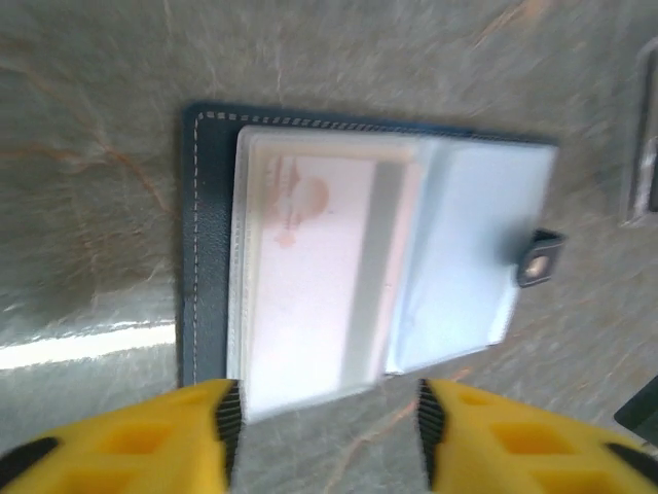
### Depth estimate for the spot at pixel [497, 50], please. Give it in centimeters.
14.6 centimeters

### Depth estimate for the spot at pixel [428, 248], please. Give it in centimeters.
14.8 centimeters

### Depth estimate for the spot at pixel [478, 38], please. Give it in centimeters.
13.9 centimeters

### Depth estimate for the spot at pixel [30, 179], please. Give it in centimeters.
8.9 centimeters

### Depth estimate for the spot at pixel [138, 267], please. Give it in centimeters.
10.8 centimeters

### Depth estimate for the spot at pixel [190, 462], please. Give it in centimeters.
6.3 centimeters

